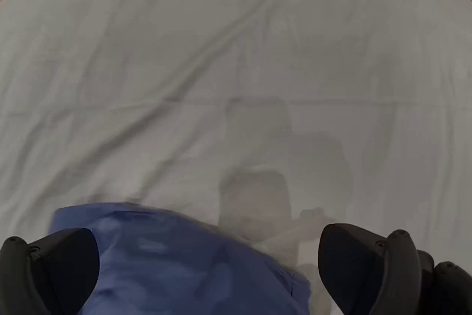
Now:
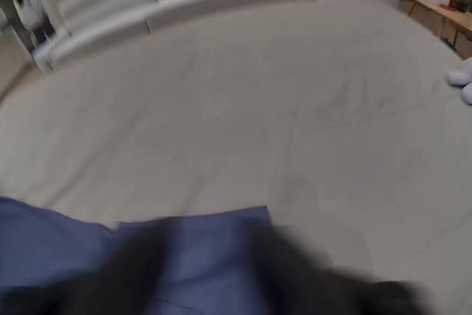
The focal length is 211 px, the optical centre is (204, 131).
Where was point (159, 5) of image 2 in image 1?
out of view
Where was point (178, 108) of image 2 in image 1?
[350, 21]
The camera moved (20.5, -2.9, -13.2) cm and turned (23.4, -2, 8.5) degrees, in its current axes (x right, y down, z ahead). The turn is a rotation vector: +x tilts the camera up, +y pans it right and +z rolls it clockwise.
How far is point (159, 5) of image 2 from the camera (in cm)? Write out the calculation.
Match in image 1: out of view, so can't triangulate
Depth by eye ≈ 140.4 cm
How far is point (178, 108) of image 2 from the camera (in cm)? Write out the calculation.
Match in image 1: (350, 21)
Lens distortion: too large to triangulate
Depth by eye ≈ 35.2 cm
